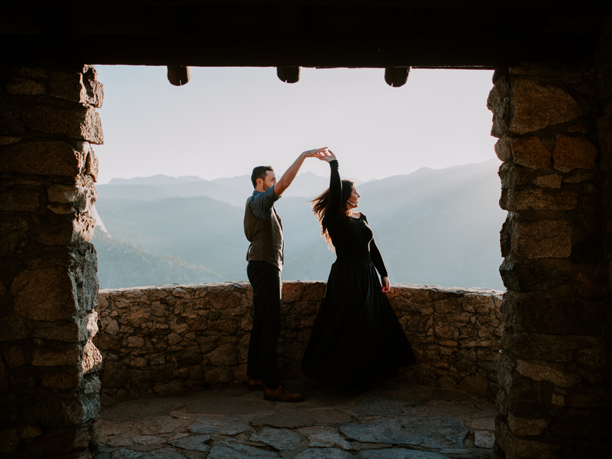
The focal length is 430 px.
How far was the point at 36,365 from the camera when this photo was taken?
7.18 feet

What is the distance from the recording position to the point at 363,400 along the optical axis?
10.9 ft

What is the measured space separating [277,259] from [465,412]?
175cm

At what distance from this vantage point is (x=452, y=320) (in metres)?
3.57

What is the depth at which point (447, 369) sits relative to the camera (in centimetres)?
361

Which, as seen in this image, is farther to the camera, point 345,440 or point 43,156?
point 345,440

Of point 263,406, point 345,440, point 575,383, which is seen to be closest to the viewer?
point 575,383

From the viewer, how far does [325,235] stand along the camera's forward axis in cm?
357

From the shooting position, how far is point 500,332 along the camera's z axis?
3379 millimetres

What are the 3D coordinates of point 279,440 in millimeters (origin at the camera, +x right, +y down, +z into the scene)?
(-159, 1282, 2635)

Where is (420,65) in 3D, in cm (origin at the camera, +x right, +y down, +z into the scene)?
(61, -87, 231)

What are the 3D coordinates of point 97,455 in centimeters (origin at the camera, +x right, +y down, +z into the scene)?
(-116, 125, 240)

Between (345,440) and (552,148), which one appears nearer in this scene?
(552,148)

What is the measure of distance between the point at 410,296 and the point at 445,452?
1408 millimetres

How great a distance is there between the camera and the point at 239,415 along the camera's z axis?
3062 mm

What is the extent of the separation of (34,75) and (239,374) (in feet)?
8.70

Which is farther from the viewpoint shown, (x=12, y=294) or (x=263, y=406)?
(x=263, y=406)

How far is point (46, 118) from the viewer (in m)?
2.22

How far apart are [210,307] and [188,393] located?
72 cm

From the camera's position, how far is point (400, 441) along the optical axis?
263cm

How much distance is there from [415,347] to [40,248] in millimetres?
2872

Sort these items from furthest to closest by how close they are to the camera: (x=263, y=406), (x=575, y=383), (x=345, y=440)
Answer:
(x=263, y=406) > (x=345, y=440) > (x=575, y=383)

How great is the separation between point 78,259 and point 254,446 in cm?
146
